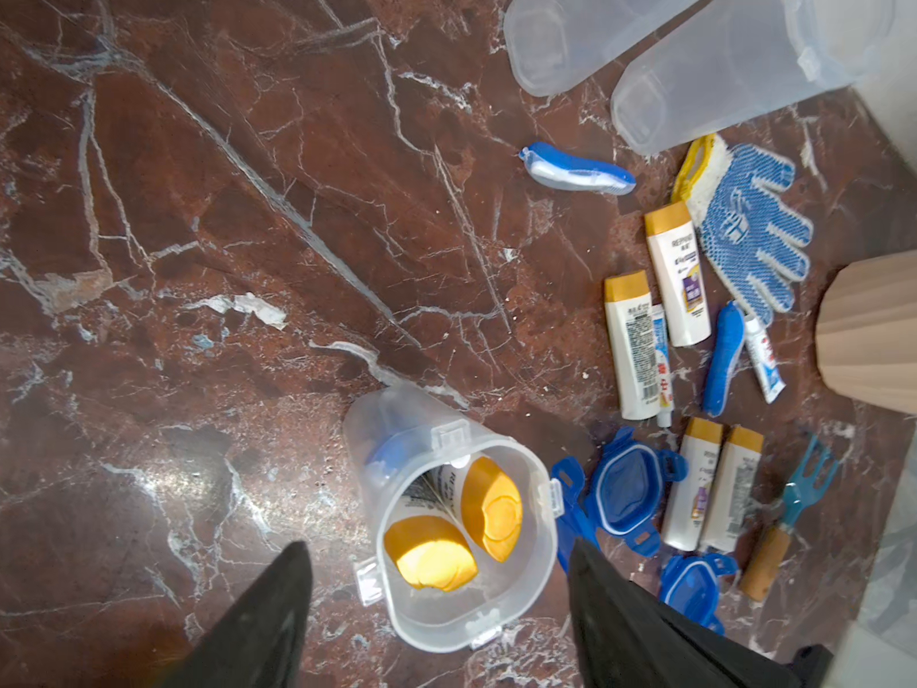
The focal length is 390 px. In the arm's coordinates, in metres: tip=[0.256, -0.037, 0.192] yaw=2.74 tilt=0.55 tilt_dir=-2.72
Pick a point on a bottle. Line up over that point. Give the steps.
Bottle: at (626, 288)
Where the gripper would land: (335, 401)
Offset right in the image ~ 0.234 m
Offset up in the image ~ 0.074 m
Image right, in the arm's axes = (cos(yaw), sin(yaw)) = (cos(2.74), sin(2.74)) = (-0.920, 0.391)
Image up, in the arm's axes = (-sin(yaw), cos(yaw)) = (-0.391, -0.920)
Move = offset right * image right + offset up * image up = 0.234 * (-0.920, 0.391) + 0.074 * (-0.391, -0.920) = (-0.244, 0.023) m
New position = tip + move = (0.256, -0.037) + (-0.244, 0.023) = (0.012, -0.014) m
Distance to move = sqrt((-0.244)**2 + 0.023**2) = 0.245 m
Lined up to begin with (within 0.02 m)? 0.245 >= 0.02, so no
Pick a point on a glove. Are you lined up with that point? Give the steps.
Glove: at (729, 184)
Where the gripper would land: (335, 401)
Offset right in the image ~ 0.377 m
Offset up in the image ~ 0.171 m
Image right, in the arm's axes = (cos(yaw), sin(yaw)) = (cos(2.74), sin(2.74)) = (-0.920, 0.391)
Image up, in the arm's axes = (-sin(yaw), cos(yaw)) = (-0.391, -0.920)
Move = offset right * image right + offset up * image up = 0.377 * (-0.920, 0.391) + 0.171 * (-0.391, -0.920) = (-0.414, -0.010) m
New position = tip + move = (0.256, -0.037) + (-0.414, -0.010) = (-0.158, -0.047) m
Distance to move = sqrt((-0.414)**2 + (-0.010)**2) = 0.414 m
Lined up (within 0.02 m)? 0.414 >= 0.02, so no
